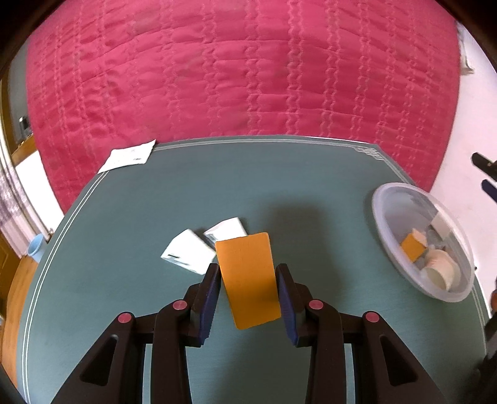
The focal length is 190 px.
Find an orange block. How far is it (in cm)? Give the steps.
Pixel: (245, 258)
Edge pixels: (225, 286), (275, 276)
Apparent span = sqrt((275 - 225)**2 + (286 - 276)**2) = 51 px
Real span ~ 2.8 cm
Distance = focal length * real span / apparent span = 190 * 2.8 / 51 = 10.4 cm
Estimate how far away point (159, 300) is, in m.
0.17
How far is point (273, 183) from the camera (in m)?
0.30
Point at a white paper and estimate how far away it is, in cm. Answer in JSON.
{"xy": [137, 154], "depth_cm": 38.8}
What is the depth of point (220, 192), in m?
0.29
